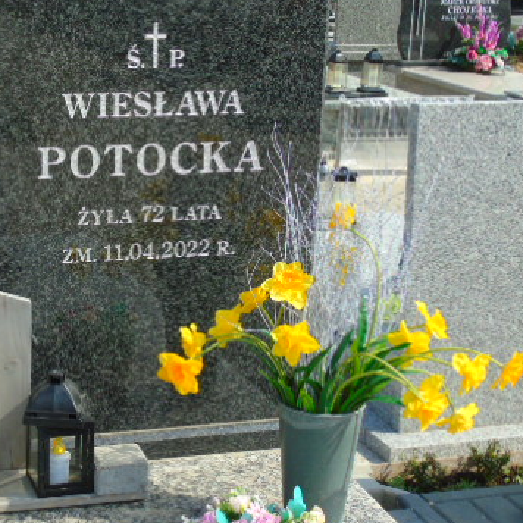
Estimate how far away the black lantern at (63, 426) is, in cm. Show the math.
Edge pixels: (55, 370), (63, 495)
True size ≈ 23.3 cm
Size in pixels = √((63 - 55)² + (495 - 370)²) = 125 px
Focal length ≈ 1250 px
Depth = focal length · true size / size in pixels = 1250 · 23.3 / 125 = 233.0 cm
